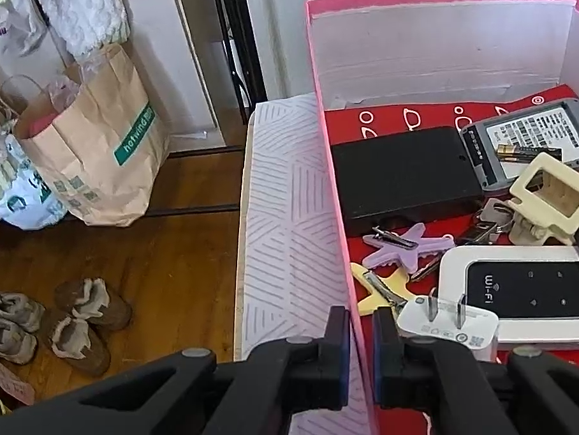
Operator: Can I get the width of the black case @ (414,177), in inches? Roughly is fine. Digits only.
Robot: 3
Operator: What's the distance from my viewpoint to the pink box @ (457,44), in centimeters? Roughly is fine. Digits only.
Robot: 33
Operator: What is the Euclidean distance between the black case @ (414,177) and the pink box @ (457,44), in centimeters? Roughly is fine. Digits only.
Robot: 12
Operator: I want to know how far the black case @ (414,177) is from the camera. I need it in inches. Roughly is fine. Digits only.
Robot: 12
